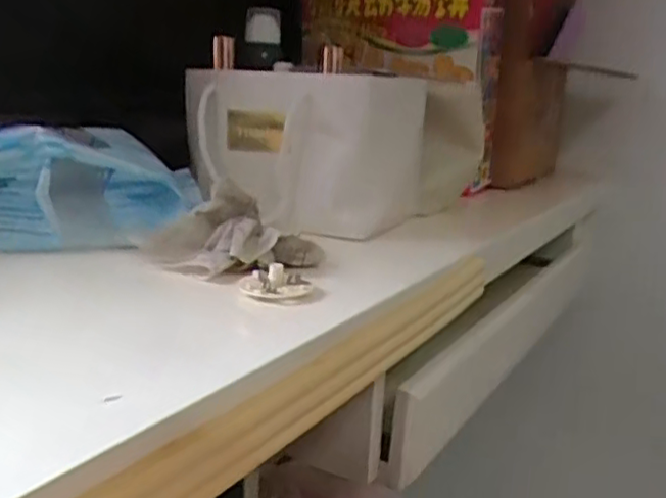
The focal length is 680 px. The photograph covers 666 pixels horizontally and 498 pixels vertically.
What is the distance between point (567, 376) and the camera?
1039 mm

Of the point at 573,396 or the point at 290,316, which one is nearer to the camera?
the point at 290,316

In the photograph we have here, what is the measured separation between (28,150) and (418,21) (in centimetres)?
50.2

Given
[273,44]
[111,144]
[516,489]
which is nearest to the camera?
[111,144]

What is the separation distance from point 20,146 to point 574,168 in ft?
2.73

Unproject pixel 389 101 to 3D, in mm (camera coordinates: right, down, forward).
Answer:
(49, -127, 584)

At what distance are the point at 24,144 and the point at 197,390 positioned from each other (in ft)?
0.73

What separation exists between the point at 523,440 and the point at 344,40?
0.71m

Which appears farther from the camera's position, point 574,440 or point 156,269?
point 574,440

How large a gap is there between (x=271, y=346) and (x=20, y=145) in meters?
0.24

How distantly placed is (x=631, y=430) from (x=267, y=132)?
79.8 cm

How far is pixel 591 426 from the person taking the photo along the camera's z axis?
107.0cm

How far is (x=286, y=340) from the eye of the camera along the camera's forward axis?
0.39 meters

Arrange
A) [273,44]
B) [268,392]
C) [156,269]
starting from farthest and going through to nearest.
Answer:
1. [273,44]
2. [156,269]
3. [268,392]

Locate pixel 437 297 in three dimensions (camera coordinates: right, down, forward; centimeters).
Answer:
(7.3, 3.4, 47.2)

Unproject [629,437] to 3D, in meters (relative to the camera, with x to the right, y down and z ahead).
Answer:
(0.460, 0.292, 1.051)

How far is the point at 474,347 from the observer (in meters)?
0.62

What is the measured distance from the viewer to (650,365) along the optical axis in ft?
3.22

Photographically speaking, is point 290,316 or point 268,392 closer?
point 268,392

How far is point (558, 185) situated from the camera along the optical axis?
105.6 centimetres

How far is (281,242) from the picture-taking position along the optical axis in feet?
1.48

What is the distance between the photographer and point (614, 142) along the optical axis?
1024 mm

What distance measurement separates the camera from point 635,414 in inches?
40.47
